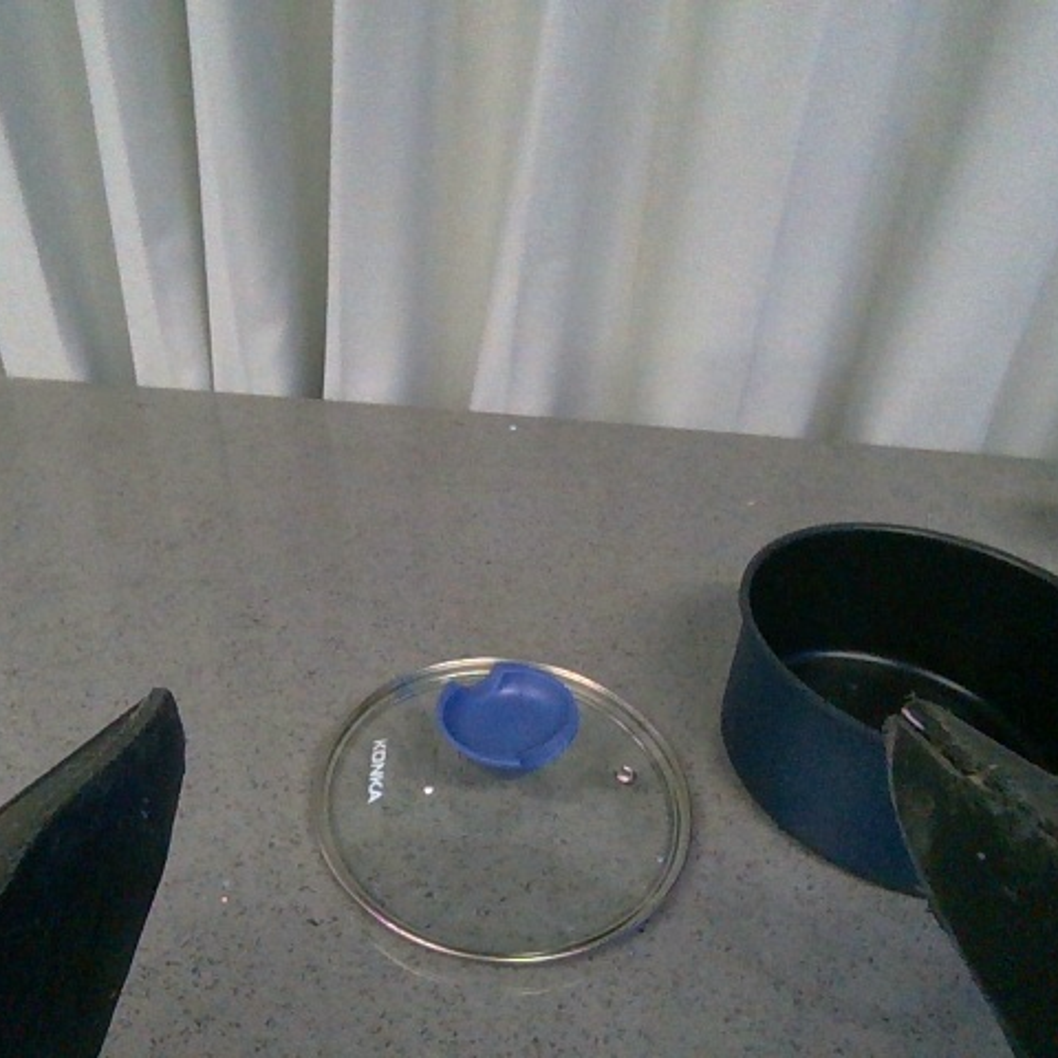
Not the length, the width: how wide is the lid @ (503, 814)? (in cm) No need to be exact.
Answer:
16 cm.
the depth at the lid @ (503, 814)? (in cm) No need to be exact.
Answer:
39 cm.
